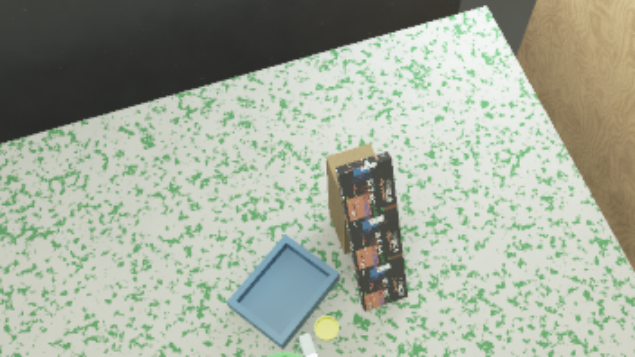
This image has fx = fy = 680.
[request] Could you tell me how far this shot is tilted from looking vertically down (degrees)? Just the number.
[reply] 28
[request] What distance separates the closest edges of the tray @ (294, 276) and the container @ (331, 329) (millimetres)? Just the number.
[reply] 13
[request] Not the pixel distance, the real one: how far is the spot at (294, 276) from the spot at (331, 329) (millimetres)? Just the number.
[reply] 83
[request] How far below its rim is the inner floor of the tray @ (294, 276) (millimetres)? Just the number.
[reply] 17
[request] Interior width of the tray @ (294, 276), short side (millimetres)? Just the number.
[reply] 72
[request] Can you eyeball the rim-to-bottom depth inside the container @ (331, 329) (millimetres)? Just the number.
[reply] 9
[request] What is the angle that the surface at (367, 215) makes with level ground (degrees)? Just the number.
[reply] 66
